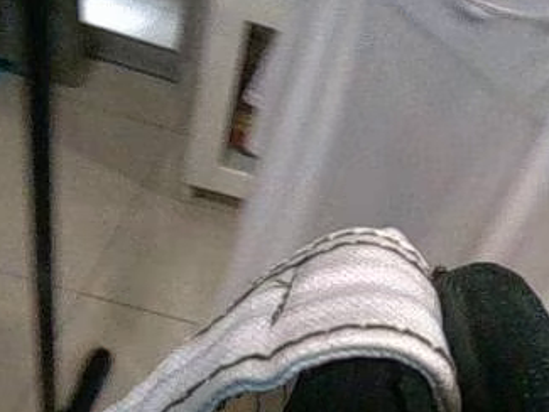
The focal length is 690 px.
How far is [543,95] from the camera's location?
404 mm

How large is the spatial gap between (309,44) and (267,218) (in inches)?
7.59

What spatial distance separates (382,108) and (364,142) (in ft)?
0.126

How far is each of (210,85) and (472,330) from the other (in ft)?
3.944

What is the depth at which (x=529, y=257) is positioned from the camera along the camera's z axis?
0.429m

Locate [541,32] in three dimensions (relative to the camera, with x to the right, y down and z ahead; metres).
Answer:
(0.159, -0.104, 0.397)

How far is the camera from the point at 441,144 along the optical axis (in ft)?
1.580

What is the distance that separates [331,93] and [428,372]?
0.531 metres

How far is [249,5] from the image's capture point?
1.129 m

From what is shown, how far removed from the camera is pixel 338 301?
0.069 meters

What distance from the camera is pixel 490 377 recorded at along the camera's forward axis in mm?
61

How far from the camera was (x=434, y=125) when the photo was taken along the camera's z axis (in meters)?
0.485

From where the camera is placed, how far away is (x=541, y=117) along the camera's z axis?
16.05 inches

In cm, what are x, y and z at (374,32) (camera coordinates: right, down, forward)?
(7.6, -13.0, 51.8)

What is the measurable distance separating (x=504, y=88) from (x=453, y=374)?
39.7cm

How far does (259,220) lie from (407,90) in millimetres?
253

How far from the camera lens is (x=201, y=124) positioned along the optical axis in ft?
4.264

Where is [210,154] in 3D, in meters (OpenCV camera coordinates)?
(-0.118, -0.097, 1.344)
